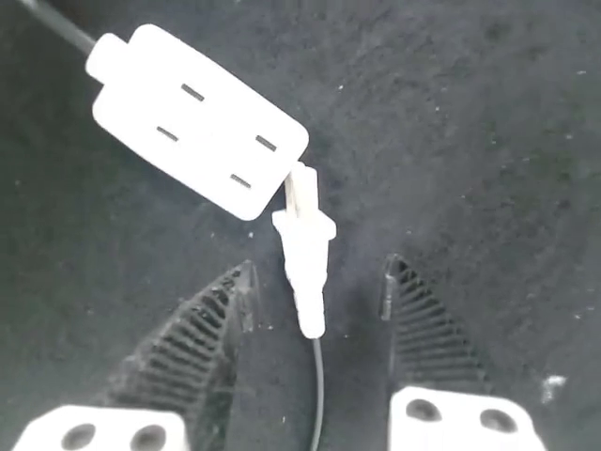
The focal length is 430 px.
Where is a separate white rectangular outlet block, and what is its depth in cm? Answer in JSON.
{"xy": [167, 101], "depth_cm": 10.2}
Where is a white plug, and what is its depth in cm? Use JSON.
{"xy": [305, 229], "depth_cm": 12.7}
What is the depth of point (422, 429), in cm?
7.3
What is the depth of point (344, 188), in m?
0.133
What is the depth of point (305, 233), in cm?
12.7
